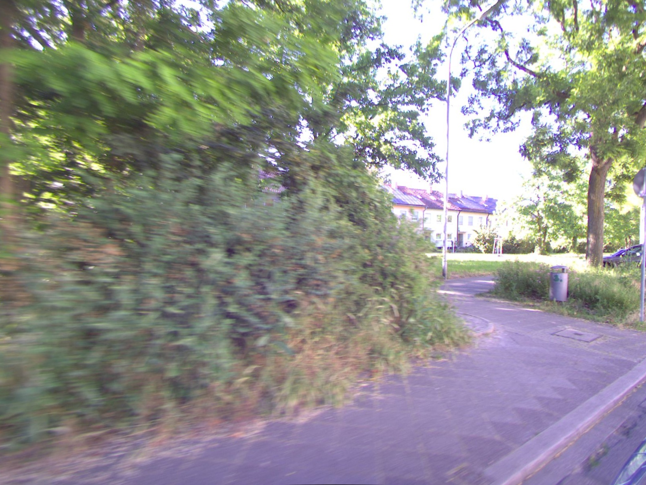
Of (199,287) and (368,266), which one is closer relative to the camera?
(199,287)

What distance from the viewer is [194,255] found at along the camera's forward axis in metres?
3.45

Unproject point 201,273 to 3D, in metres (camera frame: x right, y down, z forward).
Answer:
(-0.96, 0.24, 3.23)

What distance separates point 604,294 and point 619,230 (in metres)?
54.9

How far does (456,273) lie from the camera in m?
14.5

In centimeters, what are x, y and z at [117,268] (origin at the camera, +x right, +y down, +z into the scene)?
(-155, 18, 308)

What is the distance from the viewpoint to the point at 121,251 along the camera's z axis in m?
3.28

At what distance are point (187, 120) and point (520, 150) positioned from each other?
10.8m

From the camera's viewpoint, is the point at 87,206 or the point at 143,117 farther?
the point at 87,206

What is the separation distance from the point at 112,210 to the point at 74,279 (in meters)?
0.56

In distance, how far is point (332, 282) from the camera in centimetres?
414

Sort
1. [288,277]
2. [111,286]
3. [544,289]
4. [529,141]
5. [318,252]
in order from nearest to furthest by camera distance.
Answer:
1. [111,286]
2. [318,252]
3. [288,277]
4. [544,289]
5. [529,141]

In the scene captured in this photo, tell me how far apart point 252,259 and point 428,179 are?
1619 cm

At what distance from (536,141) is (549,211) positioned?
108 feet

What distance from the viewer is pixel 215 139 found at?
5.39 metres

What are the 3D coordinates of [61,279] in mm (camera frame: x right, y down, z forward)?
(-1661, 224, 2607)

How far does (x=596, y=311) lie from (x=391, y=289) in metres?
5.59

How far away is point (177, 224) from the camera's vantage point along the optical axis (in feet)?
11.0

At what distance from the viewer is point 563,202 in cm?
4054

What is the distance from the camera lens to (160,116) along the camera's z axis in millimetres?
3193

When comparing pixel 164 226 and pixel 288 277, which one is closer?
pixel 164 226

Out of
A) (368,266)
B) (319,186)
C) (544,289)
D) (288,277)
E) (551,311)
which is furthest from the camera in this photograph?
(544,289)

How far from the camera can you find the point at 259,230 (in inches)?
143
